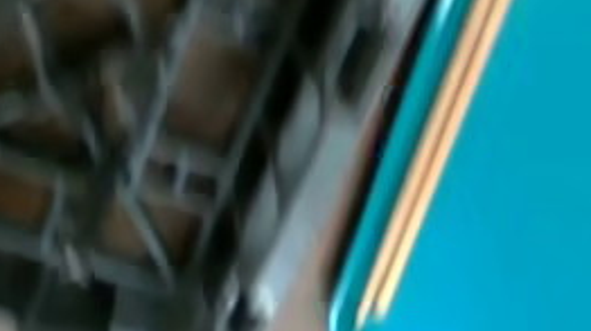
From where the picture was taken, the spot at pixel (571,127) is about 32.2 cm away.
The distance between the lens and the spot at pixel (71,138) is 29.5 cm.
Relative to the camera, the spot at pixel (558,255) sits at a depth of 34.7 cm.
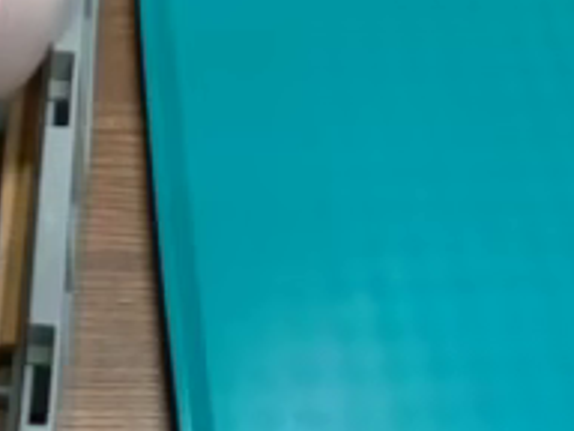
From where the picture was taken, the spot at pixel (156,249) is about 39.8 cm away.
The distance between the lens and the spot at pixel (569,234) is 44.5 cm.
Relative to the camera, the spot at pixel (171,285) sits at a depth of 37.5 cm.
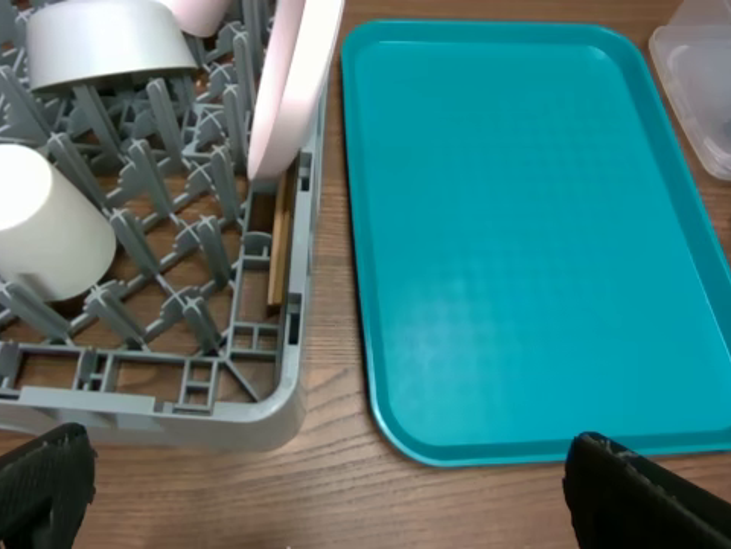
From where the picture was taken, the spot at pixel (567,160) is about 46.4 cm away.
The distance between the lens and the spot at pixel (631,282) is 42.1 cm.
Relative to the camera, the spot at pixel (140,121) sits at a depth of 39.1 cm.
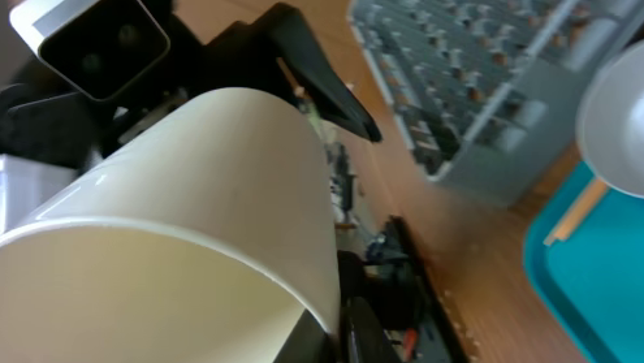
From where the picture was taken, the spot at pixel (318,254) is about 8.9 cm away.
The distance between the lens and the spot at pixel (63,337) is 10.3 cm.
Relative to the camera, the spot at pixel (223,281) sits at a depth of 13.4 cm.
